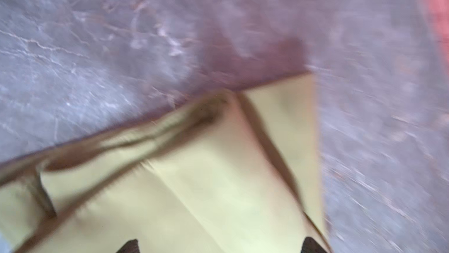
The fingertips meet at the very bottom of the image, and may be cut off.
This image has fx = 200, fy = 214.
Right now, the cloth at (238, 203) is 0.049 meters from the gripper tips.
